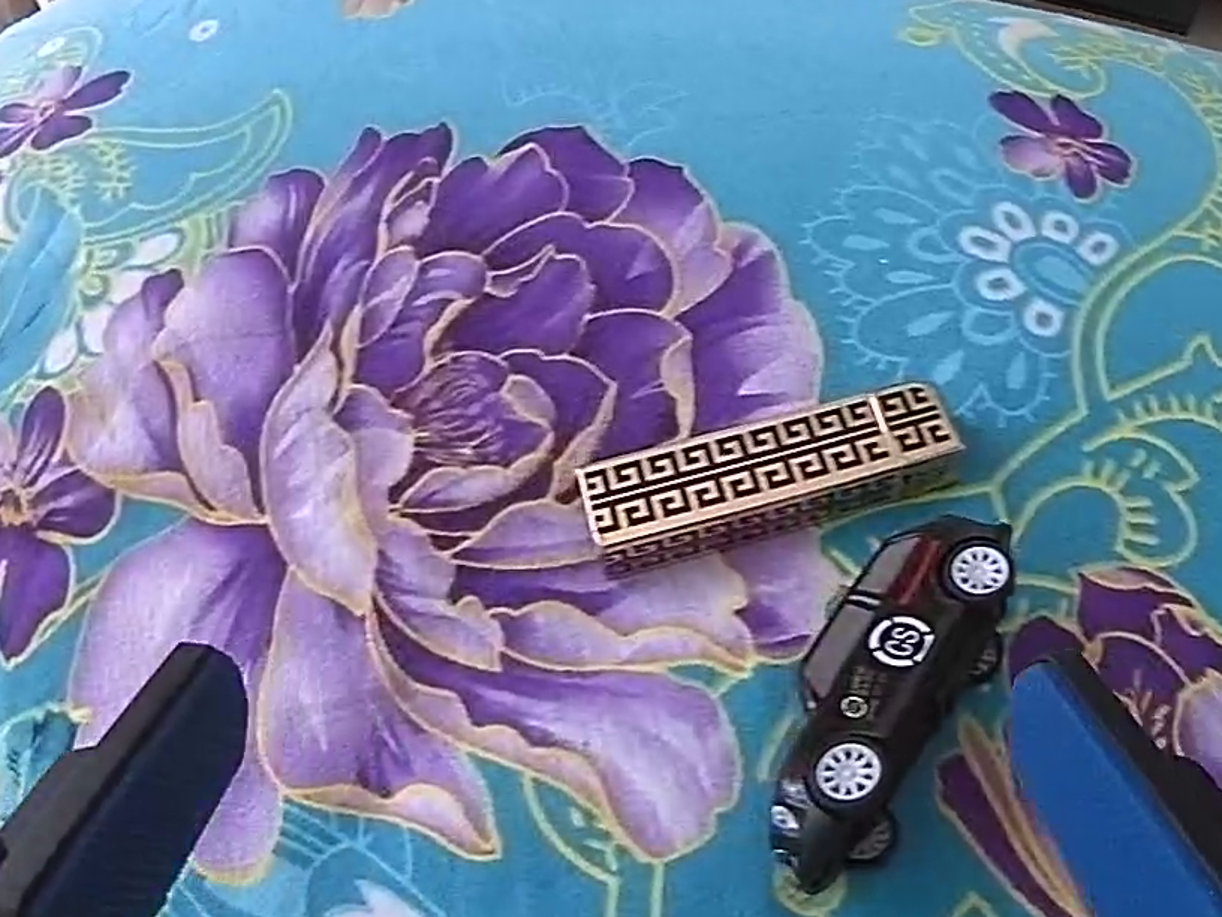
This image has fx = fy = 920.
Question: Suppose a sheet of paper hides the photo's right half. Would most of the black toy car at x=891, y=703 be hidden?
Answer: yes

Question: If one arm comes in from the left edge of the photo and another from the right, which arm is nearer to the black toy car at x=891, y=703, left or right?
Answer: right

